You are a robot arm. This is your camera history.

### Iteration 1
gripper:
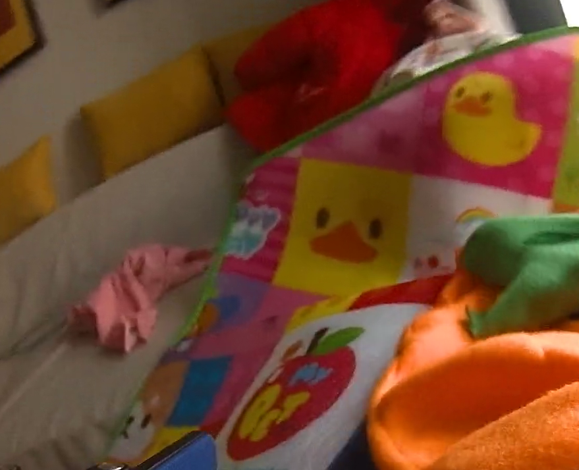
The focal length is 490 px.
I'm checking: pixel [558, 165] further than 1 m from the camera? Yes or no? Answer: no
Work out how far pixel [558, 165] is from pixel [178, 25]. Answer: About 1.12 m.

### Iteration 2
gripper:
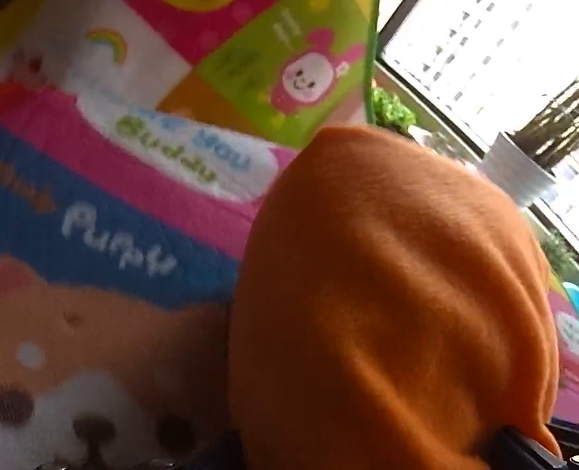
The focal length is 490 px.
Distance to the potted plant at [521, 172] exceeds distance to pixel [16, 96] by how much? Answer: Around 1.41 m deeper.
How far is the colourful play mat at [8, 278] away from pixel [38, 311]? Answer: 0.02 m
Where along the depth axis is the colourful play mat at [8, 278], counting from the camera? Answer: It's about 0.19 m away.
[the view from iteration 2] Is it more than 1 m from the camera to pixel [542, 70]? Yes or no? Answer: yes
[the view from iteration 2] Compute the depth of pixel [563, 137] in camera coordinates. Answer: I'd estimate 1.65 m.
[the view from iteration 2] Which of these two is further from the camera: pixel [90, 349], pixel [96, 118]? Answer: The more distant is pixel [96, 118].
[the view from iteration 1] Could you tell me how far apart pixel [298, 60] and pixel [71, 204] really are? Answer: Close to 0.70 m.
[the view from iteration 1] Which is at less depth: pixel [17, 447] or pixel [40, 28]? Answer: It's pixel [17, 447].
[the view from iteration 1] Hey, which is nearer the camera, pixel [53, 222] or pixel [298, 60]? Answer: Should be pixel [298, 60].
